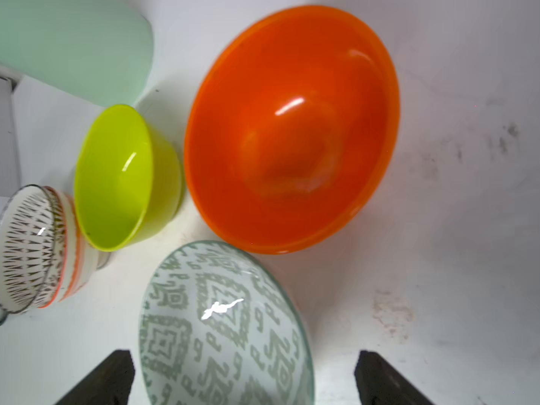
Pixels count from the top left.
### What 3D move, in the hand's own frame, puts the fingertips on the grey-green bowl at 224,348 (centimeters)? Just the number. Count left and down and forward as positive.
(1.2, 7.7, 6.7)

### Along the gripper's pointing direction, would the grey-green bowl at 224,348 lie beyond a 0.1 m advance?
No.

